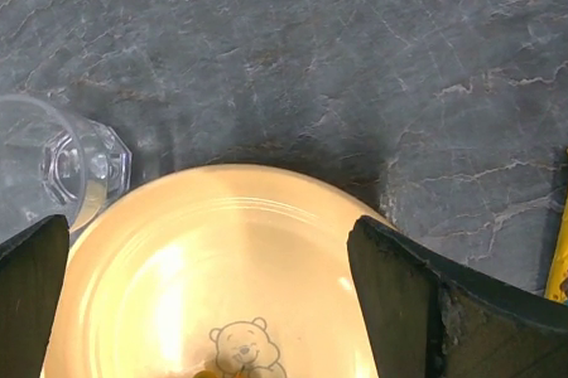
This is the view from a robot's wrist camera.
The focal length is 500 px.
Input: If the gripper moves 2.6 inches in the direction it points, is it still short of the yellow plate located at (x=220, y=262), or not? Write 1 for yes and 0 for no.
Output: 0
